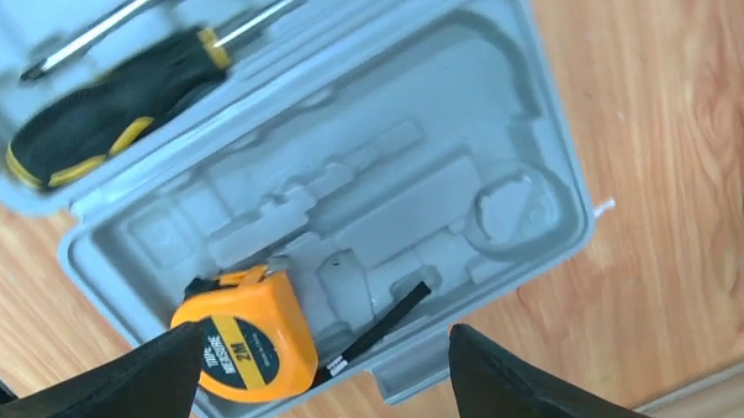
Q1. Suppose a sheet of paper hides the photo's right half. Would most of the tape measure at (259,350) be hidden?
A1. No

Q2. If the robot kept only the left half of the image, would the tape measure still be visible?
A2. Yes

